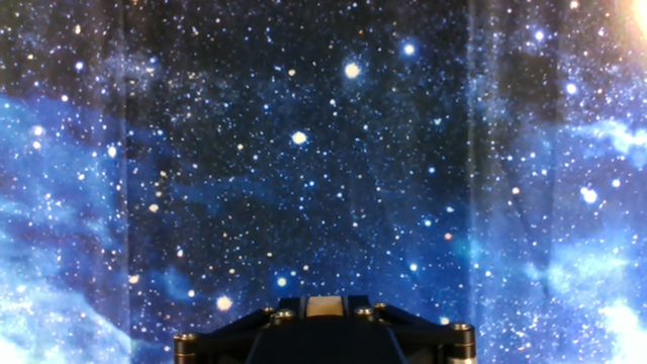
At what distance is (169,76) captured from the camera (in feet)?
0.922

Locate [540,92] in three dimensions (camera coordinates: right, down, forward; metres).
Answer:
(0.131, -0.059, 0.282)

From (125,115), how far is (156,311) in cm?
12.1

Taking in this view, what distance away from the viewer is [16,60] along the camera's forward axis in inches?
11.03

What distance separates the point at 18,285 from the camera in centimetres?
28.2

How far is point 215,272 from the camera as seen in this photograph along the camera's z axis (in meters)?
0.283

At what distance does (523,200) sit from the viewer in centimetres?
28.3

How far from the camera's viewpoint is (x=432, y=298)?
283 mm

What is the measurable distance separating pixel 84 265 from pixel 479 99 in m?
0.263

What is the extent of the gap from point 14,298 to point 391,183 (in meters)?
0.244

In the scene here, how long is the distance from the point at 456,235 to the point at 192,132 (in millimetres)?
175

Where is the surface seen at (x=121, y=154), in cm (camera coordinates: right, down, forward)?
(-12.5, -2.1, 27.9)

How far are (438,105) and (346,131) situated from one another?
5.9cm

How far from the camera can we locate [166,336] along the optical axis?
28.3cm

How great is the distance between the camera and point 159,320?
11.11 inches

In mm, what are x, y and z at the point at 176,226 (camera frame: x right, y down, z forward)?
(-93, 24, 283)

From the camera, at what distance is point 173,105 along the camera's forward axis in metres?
0.281

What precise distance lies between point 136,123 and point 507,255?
241mm
